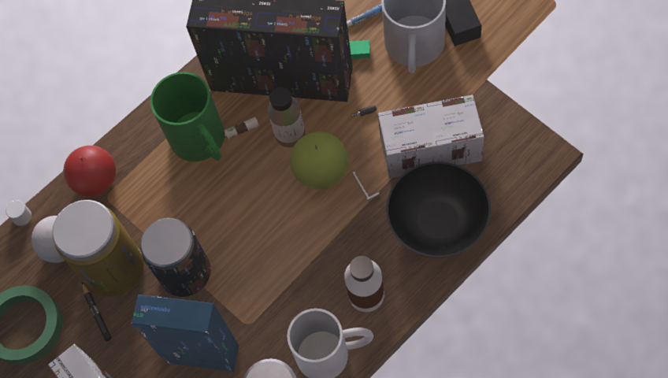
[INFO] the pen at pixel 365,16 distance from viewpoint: 1.57 metres.
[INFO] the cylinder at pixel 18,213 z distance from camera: 1.46 metres.
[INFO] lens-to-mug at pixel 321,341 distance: 1.38 metres.
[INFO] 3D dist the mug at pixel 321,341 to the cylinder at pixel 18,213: 0.47 metres.
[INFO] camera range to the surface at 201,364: 1.36 metres.
